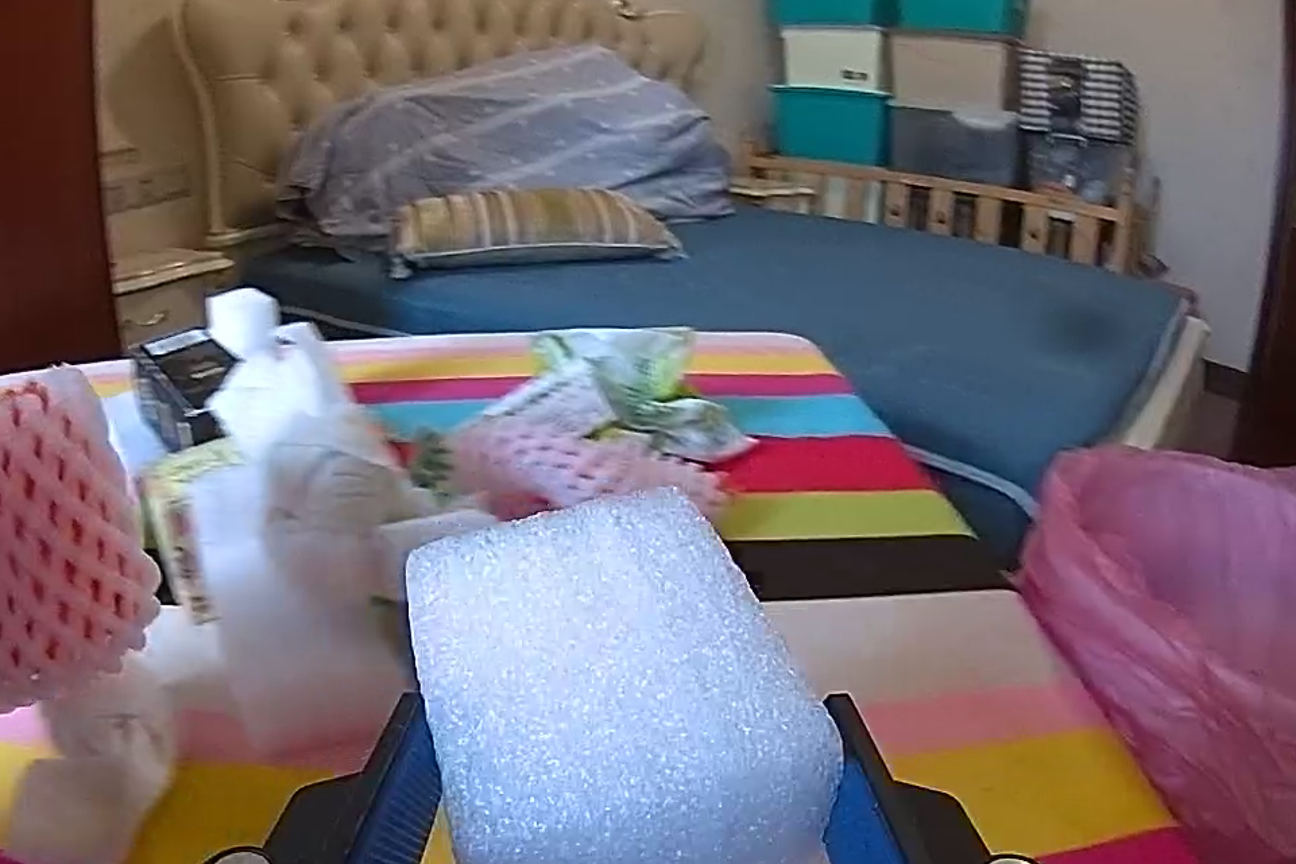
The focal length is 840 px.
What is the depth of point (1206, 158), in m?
2.890
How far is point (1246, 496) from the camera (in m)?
0.349
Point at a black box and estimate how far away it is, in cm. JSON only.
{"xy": [175, 372], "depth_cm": 32.3}
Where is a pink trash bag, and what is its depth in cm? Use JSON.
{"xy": [1276, 646], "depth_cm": 34.6}
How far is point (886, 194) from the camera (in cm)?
327.3
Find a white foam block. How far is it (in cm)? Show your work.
Pixel: (631, 743)
Opposite edges: (443, 777), (817, 701)
Span in the image = √((817 − 443)² + (777 − 701)²) = 382 px
True span ≈ 5.1 cm
Distance = focal length × true span ÷ span in the image = 840 × 5.1 ÷ 382 = 11.2 cm
